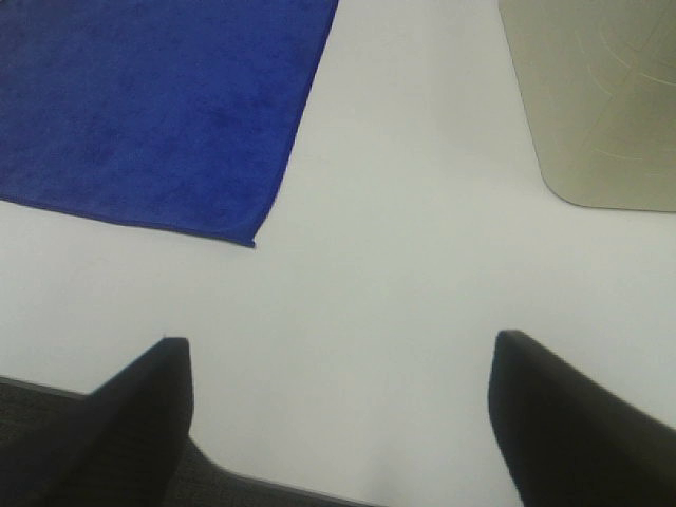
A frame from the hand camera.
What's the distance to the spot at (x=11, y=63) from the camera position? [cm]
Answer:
Maybe 46.1 centimetres.
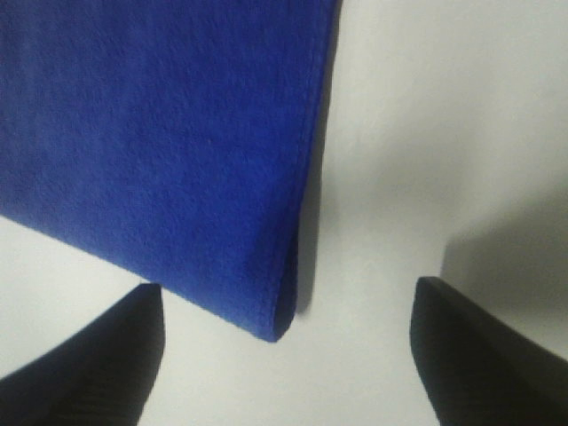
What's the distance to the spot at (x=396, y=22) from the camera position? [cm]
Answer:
Maybe 11.0 centimetres.
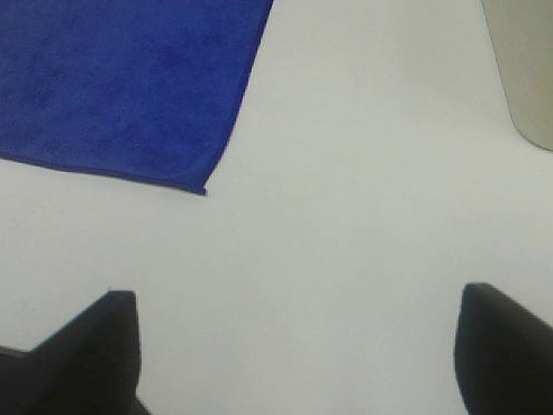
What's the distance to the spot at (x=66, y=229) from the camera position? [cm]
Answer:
Maybe 36.3 centimetres.
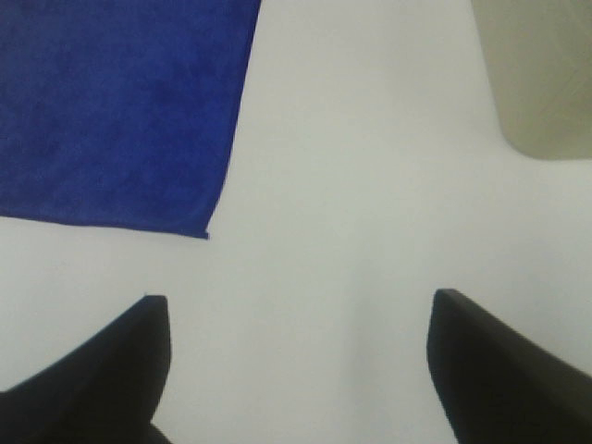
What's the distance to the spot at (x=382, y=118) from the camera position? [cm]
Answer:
Maybe 35.1 centimetres.
